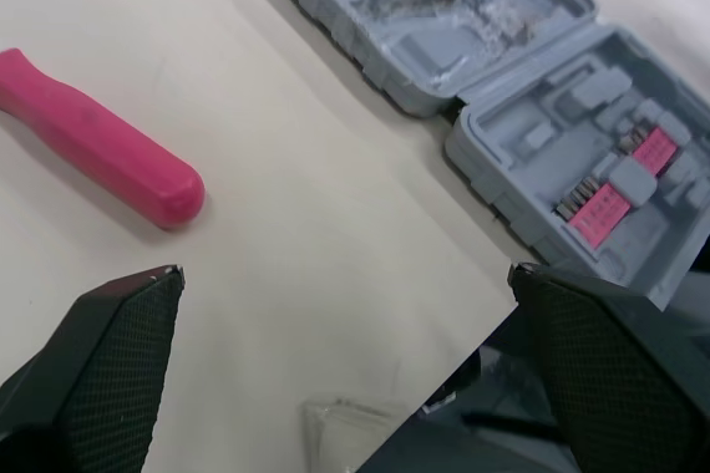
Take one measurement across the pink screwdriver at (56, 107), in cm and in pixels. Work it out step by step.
Actual size ≈ 2.1 cm
Edges: (37, 136), (71, 86)
Size in the image = √((71 − 37)² + (136 − 86)²) = 60 px
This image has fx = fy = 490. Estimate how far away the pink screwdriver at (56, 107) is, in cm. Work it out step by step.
Depth = focal length × actual size / size in the image = 490 × 2.1 / 60 = 17.1 cm
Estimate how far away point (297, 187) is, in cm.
19.7
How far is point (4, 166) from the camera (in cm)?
16.2
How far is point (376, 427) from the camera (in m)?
0.16
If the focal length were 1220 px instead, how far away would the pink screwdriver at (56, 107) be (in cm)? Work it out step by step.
Depth = focal length × actual size / size in the image = 1220 × 2.1 / 60 = 42.7 cm
